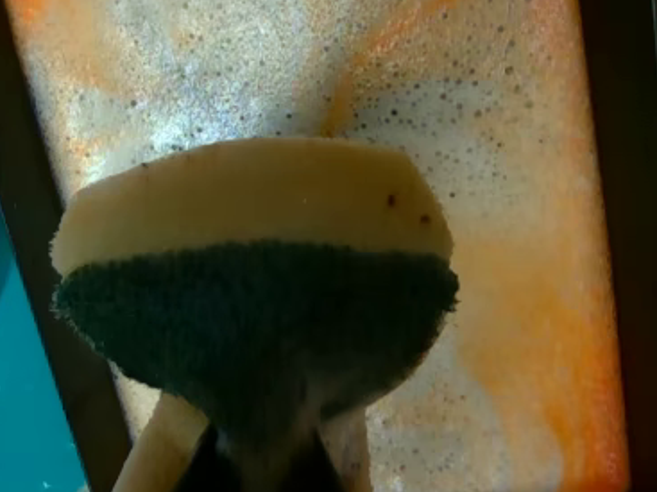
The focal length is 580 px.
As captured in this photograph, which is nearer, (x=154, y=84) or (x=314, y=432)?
(x=314, y=432)

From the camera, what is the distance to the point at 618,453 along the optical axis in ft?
0.733

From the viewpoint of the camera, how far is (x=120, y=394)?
0.215 metres

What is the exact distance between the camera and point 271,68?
0.188 metres

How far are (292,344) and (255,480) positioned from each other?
1.8cm

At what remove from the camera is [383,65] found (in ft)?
0.618

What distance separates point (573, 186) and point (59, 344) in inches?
6.94

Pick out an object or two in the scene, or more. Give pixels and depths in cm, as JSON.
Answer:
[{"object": "sponge", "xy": [255, 292], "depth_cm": 7.8}]

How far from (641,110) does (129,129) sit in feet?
0.521

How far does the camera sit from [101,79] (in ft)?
0.609

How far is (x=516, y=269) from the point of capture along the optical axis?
205mm

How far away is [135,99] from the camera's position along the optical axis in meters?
0.188

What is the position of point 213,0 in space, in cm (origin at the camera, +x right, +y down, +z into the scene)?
(-3.7, -7.9, 18.2)

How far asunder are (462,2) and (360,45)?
0.110 ft

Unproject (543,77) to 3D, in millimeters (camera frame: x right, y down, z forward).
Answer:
(67, -53, 190)

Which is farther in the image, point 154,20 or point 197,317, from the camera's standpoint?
point 154,20

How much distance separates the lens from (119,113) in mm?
189

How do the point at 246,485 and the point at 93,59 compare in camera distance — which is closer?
the point at 246,485
